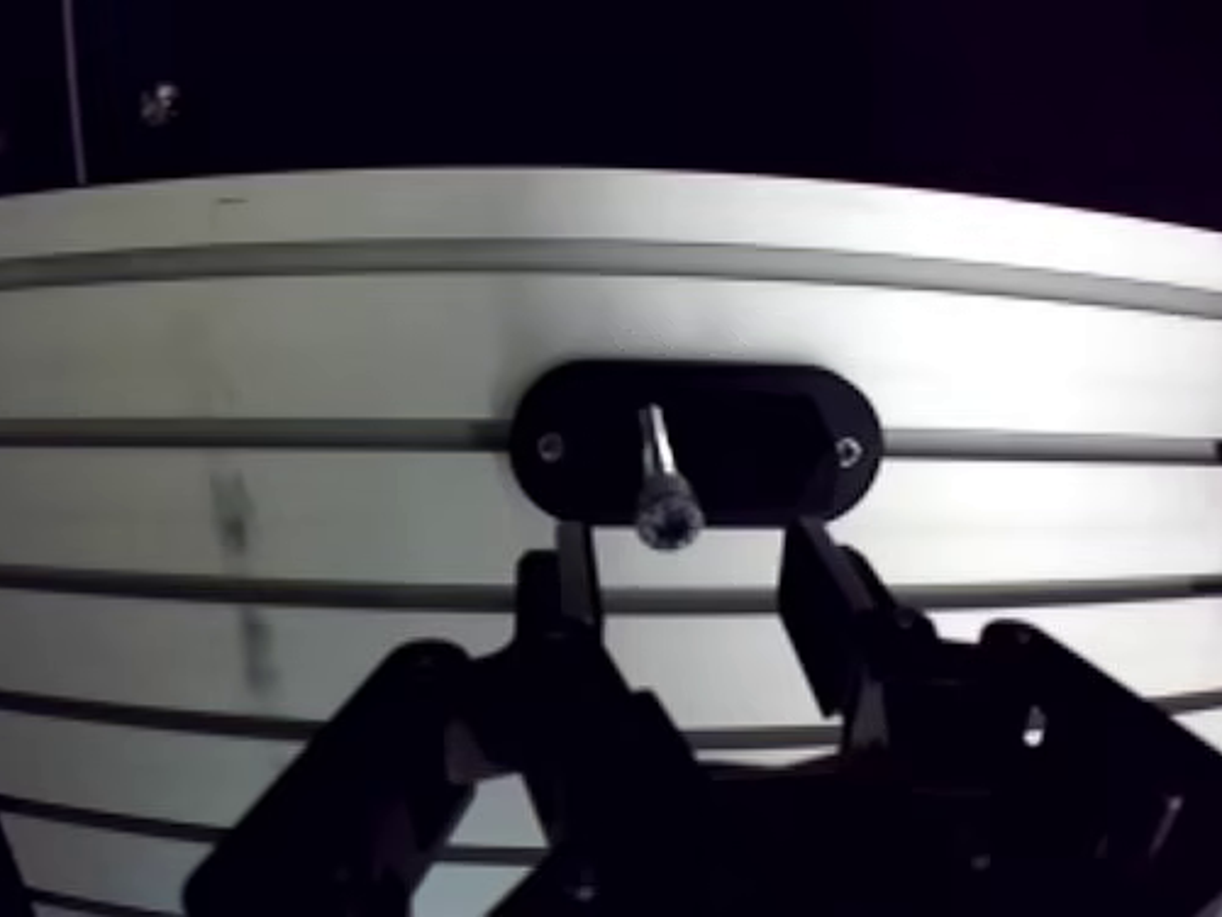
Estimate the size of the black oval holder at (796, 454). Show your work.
True span ≈ 10.5 cm
Edge pixels: (508, 454), (881, 454)
Span in the image = 881 - 508 = 373 px
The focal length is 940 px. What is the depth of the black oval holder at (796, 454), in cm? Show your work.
Distance = focal length · true span / span in the image = 940 · 10.5 / 373 = 26.5 cm
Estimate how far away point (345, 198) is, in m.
0.243
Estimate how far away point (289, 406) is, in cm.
26.0
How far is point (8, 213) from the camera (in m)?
0.245
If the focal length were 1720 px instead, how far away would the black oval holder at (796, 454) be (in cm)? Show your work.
Distance = focal length · true span / span in the image = 1720 · 10.5 / 373 = 48.4 cm
